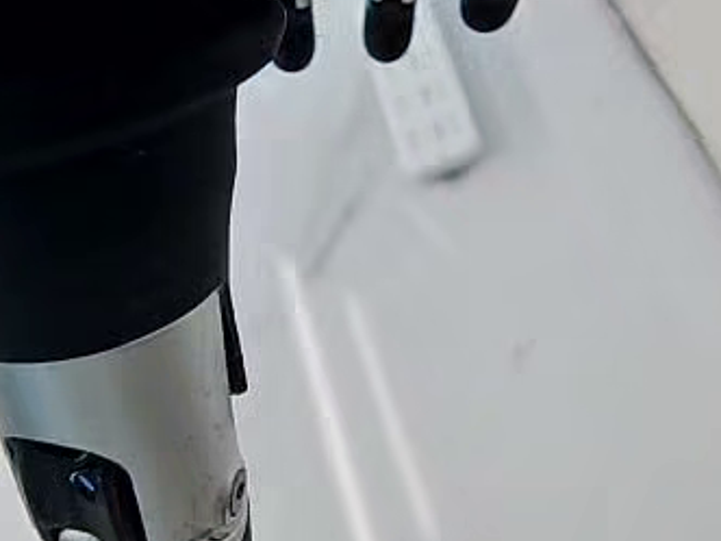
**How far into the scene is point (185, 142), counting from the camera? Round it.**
6 cm

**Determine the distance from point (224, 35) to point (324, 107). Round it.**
58 cm

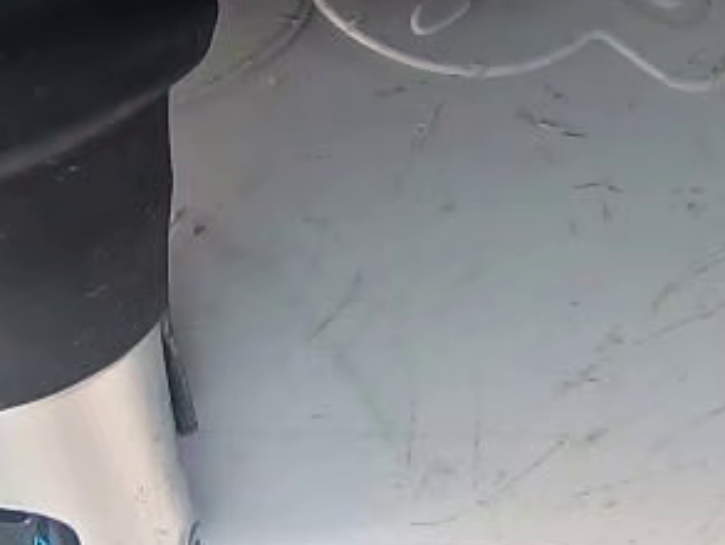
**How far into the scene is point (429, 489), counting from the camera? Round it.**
9 cm

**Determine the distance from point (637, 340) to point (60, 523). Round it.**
6 cm

